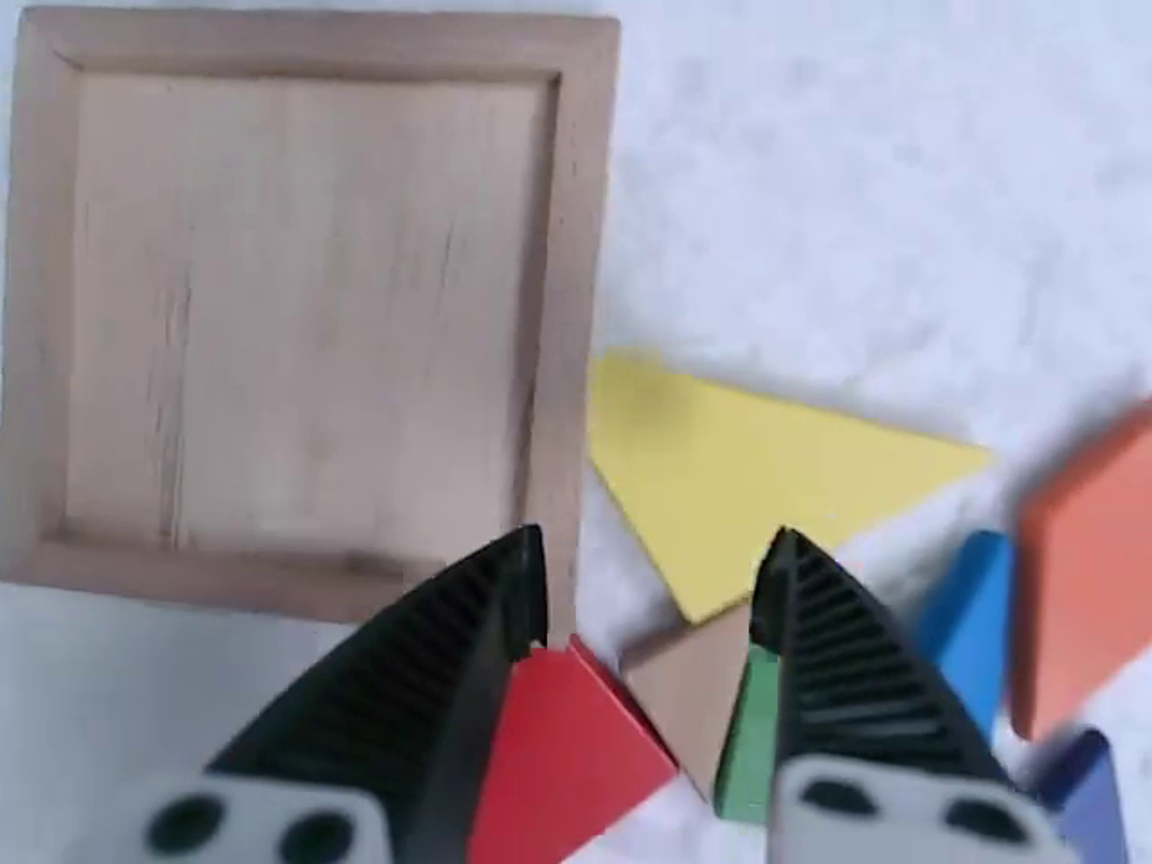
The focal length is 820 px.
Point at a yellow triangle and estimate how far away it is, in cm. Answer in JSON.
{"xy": [756, 476], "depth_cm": 16.8}
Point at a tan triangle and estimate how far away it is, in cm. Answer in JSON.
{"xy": [693, 684], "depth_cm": 17.2}
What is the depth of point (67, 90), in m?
0.17
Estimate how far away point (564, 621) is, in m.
0.17
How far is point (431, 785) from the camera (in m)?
0.08
